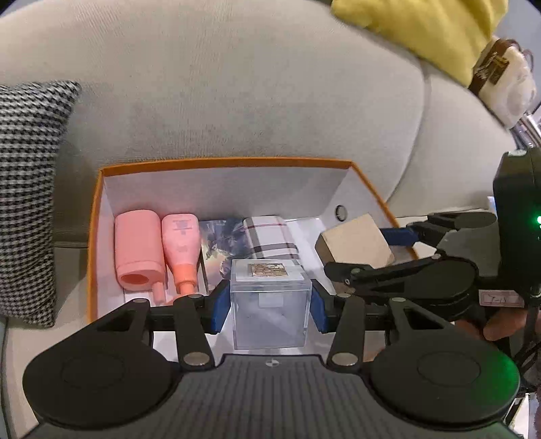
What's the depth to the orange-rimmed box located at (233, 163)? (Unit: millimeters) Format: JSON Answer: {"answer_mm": 242}
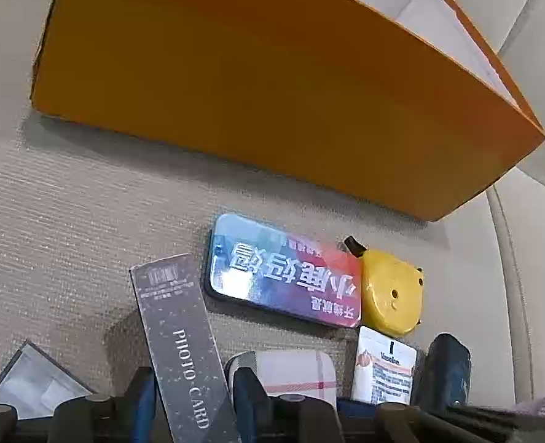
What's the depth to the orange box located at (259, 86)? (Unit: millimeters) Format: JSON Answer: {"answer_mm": 189}
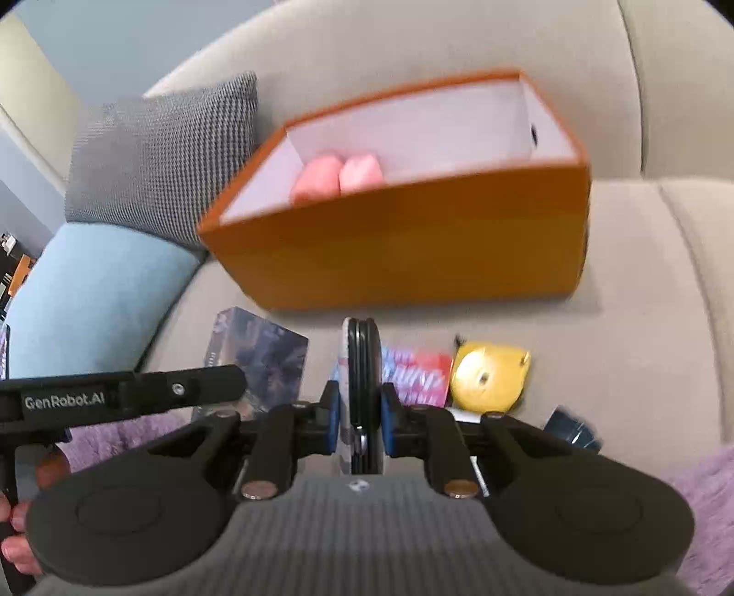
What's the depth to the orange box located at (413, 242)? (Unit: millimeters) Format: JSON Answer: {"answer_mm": 265}
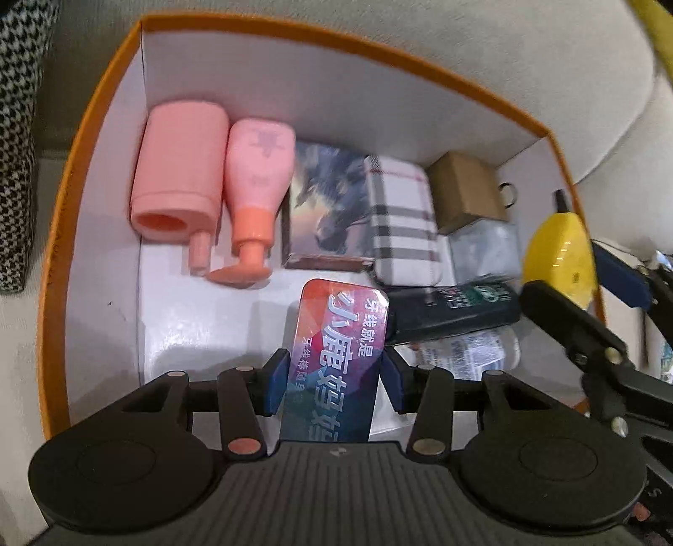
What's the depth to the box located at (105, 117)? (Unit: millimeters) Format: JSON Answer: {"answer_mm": 85}
